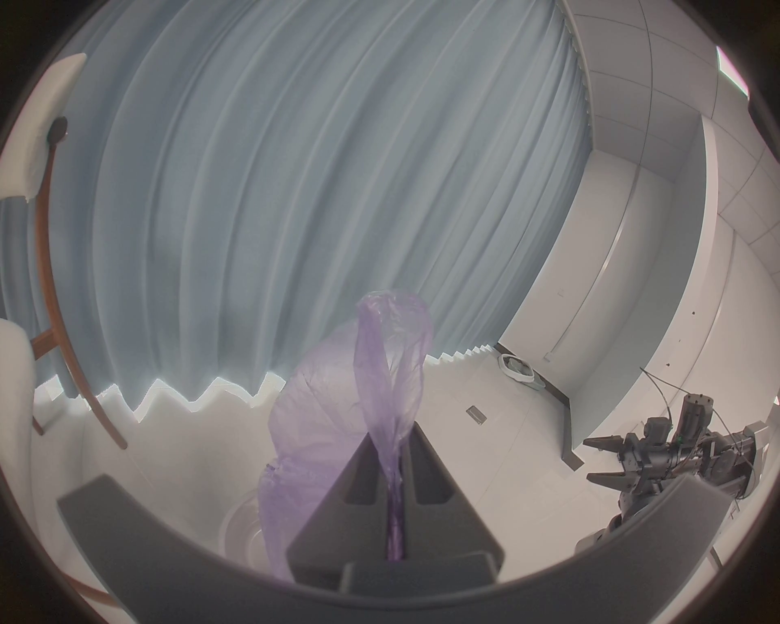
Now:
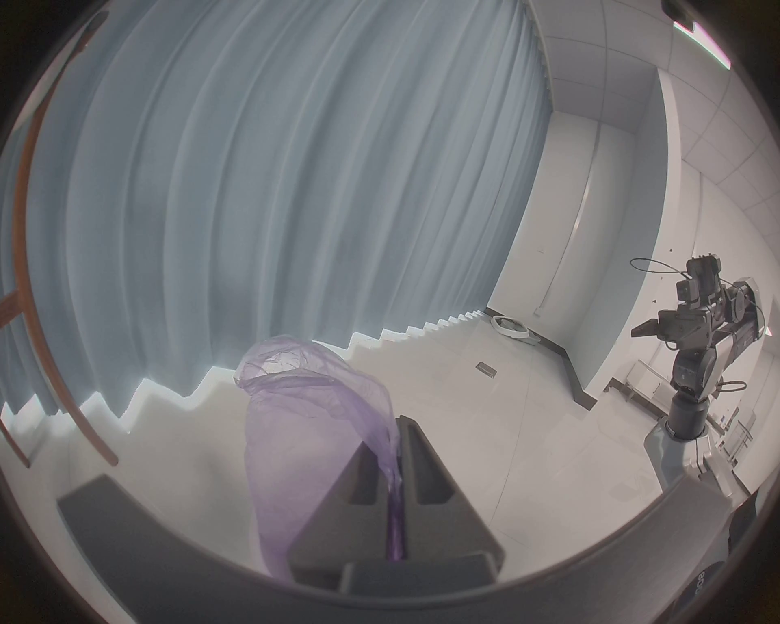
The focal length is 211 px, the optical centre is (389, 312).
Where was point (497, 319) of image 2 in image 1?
[505, 358]
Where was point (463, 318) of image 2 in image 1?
[470, 353]
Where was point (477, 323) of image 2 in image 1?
[483, 361]
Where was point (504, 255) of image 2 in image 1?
[522, 294]
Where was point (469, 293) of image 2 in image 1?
[481, 327]
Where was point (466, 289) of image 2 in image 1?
[478, 324]
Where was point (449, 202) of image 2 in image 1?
[464, 246]
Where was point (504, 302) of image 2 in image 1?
[516, 341]
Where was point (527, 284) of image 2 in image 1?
[542, 326]
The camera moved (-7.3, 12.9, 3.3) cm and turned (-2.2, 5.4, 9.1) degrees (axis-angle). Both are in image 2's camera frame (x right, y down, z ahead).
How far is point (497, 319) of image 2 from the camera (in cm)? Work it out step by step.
Match in image 1: (505, 358)
Lens distortion: too large to triangulate
Estimated depth ≈ 197.8 cm
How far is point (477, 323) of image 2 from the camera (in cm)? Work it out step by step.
Match in image 1: (483, 361)
Lens distortion: small
Corrected for the turn = (483, 361) rotated by (2.2, -5.4, -9.1) degrees = (465, 338)
Disparity in y = 338 - 323 = 15 px
Pixels from centre = 338 - 312 = 26 px
Depth = (focal length · move down - pixels from centre · move ahead) / disparity = (211 · 12.9 - 26 · 3.3) / 15 = (2721.9 - 85.8) / 15 = 2636.1 / 15 = 175.7 cm
